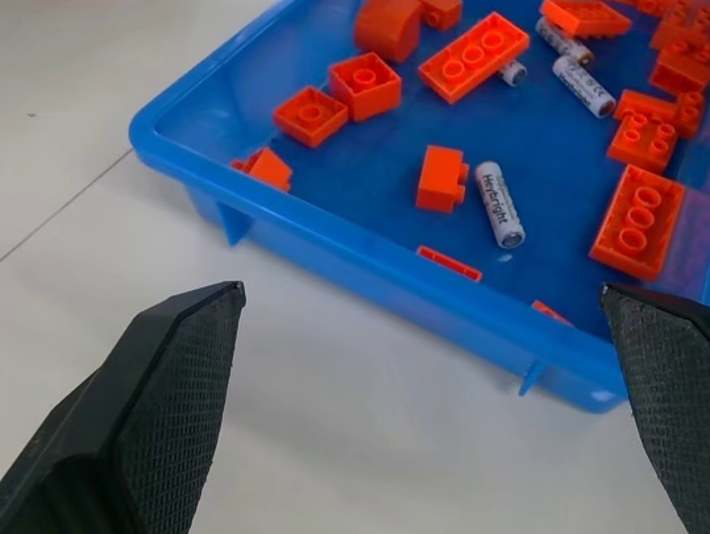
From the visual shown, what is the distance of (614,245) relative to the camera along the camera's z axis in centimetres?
23.0

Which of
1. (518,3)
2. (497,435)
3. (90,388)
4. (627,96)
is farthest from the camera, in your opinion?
(518,3)

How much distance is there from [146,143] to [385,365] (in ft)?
0.427

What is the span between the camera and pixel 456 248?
0.796ft

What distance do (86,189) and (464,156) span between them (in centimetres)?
19.7

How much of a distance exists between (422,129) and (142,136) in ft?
0.480

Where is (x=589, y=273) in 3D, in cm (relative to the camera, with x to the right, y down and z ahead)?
(10.7, 0.3, 23.2)

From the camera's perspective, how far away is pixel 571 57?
0.994 ft

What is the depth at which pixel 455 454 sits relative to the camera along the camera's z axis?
0.642ft

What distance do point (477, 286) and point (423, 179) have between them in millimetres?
92

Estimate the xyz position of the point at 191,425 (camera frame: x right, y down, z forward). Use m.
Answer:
(-0.024, 0.023, 0.077)

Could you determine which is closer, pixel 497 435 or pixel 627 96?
pixel 497 435

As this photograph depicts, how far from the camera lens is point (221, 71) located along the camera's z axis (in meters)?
0.231

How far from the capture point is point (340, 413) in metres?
0.205

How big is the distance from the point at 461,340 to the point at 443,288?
0.168 feet

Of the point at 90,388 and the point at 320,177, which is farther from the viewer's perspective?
the point at 320,177

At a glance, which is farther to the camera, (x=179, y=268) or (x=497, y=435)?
(x=179, y=268)

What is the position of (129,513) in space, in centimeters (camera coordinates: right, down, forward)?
(-2.6, 2.9, 6.1)

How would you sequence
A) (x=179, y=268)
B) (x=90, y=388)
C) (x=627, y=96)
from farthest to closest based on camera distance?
(x=627, y=96) > (x=179, y=268) > (x=90, y=388)

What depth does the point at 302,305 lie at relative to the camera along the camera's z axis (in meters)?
0.230

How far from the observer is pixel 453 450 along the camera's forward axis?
196 millimetres

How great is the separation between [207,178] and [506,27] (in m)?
0.205

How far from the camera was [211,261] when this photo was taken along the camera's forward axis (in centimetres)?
24.2
